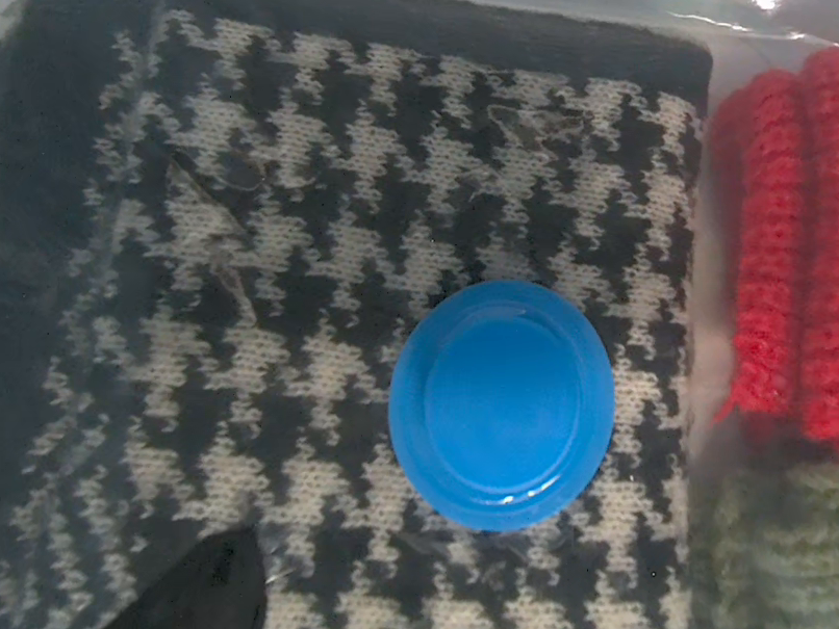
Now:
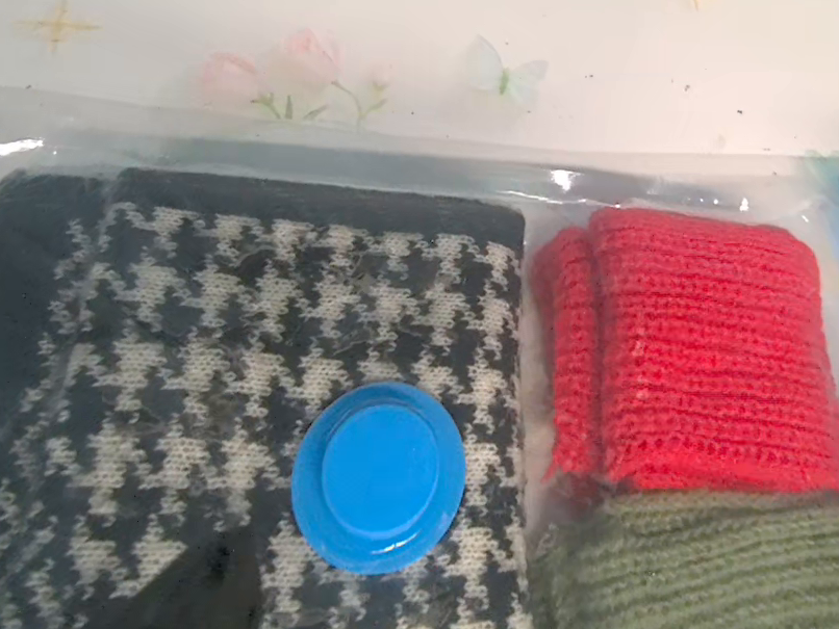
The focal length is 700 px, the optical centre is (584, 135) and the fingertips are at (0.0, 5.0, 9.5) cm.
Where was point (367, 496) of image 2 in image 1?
[484, 426]
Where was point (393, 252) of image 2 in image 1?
[528, 99]
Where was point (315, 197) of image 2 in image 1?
[426, 13]
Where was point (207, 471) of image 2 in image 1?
[286, 373]
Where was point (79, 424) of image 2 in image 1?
[129, 304]
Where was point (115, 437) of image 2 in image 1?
[172, 322]
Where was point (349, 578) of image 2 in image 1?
[459, 528]
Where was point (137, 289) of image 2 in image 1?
[195, 131]
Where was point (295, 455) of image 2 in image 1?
[394, 363]
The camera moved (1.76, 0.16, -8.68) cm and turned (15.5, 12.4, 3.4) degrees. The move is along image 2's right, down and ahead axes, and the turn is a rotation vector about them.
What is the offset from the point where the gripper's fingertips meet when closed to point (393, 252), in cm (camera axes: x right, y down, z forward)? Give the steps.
Match in image 1: (528, 99)
Lens distortion: small, but non-square pixels can throw off triangulation
Depth by eye ≈ 25.5 cm
Right of the camera ≈ -6.9 cm
Down from the camera ≈ 3.9 cm
From the fingertips = (right, down, depth) - fingertips = (-6.9, 3.9, 25.5) - (0.0, 5.0, 9.5) = (-6.9, -1.1, 16.0) cm
If I closed now, would that point be between the fingertips? no
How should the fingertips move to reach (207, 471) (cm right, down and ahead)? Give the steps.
Match in image 1: (286, 373)
Lens distortion: small
Corrected for the turn = (286, 373) rotated by (-15.5, -12.4, -3.4) degrees = (40, 698)
Disparity in y = 698 - 471 = 227 px
Pixels from centre = 698 - 135 = 563 px
Depth = (focal length · move down - pixels from centre · move ahead) / disparity = (700 · 0.16 - 563 · (-8.68)) / 227 = (112 - (-4886.84)) / 227 = 4998.84 / 227 = 22.0 cm
Right of the camera ≈ -11.8 cm
Down from the camera ≈ 9.8 cm
From the fingertips = (right, down, depth) - fingertips = (-11.8, 9.8, 22.0) - (0.0, 5.0, 9.5) = (-11.8, 4.8, 12.5) cm
If I closed now, would that point be between the fingertips? no
